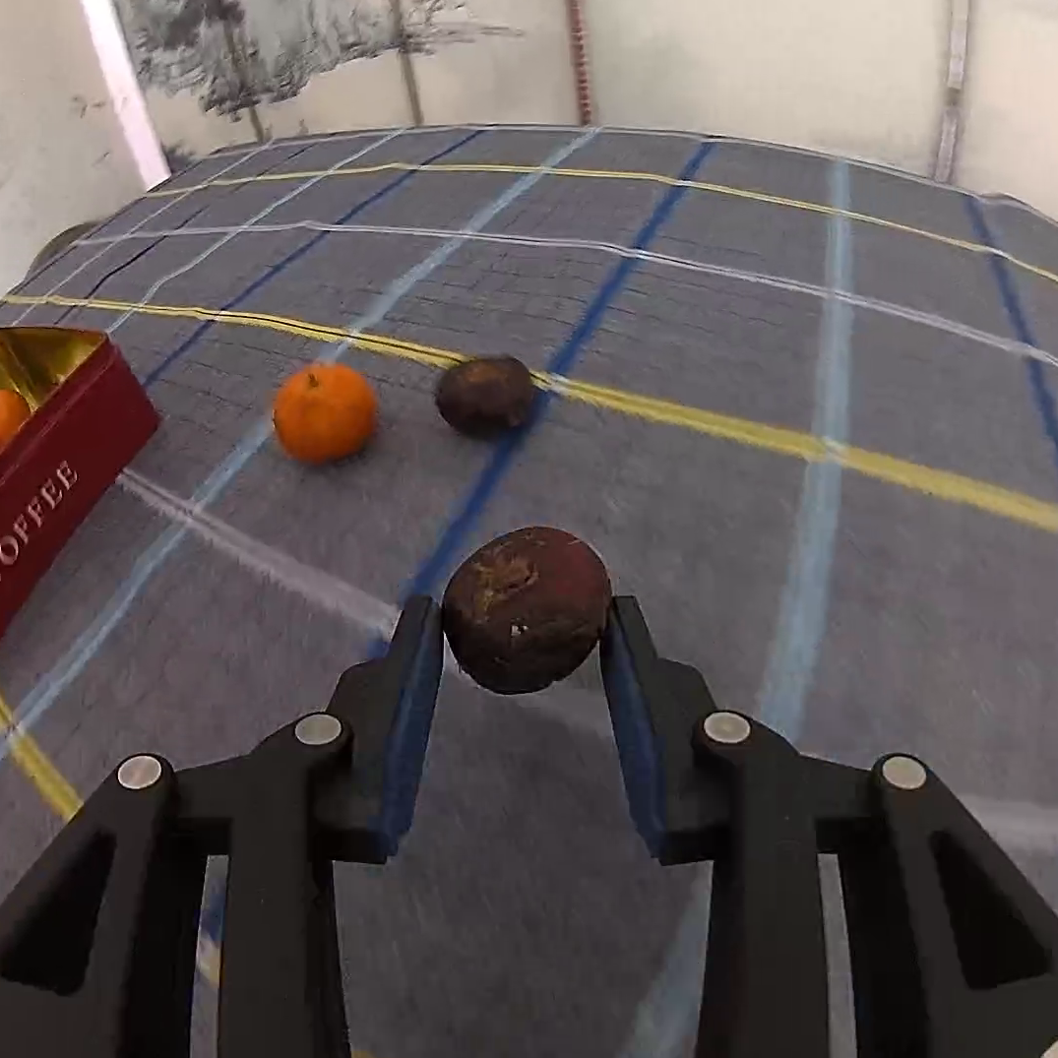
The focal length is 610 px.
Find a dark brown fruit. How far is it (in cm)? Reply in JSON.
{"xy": [488, 393], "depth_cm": 19.7}
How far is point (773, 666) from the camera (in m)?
0.139
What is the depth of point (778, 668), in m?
0.139
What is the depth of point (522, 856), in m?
0.116
